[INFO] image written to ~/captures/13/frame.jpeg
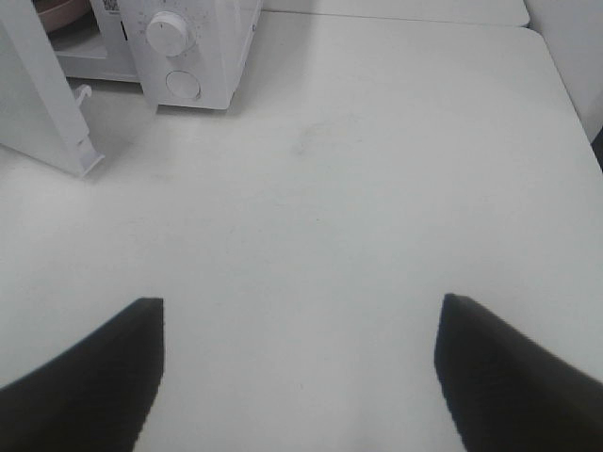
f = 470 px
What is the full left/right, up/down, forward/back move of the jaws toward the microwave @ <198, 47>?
left by 9.2 centimetres, up by 5.5 centimetres, forward by 38.5 centimetres
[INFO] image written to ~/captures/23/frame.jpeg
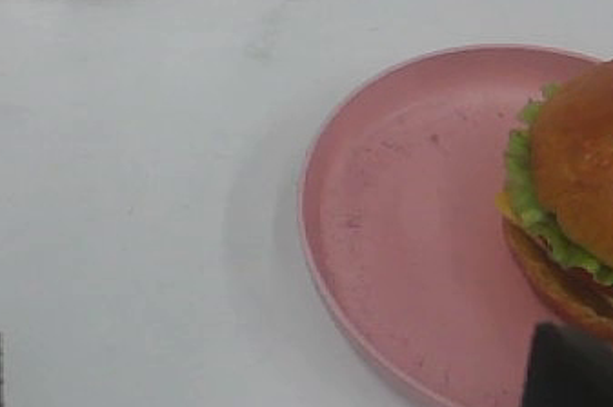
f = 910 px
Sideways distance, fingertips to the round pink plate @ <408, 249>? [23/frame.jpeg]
right by 7.1 centimetres
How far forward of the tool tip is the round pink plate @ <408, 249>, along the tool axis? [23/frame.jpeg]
26.0 centimetres
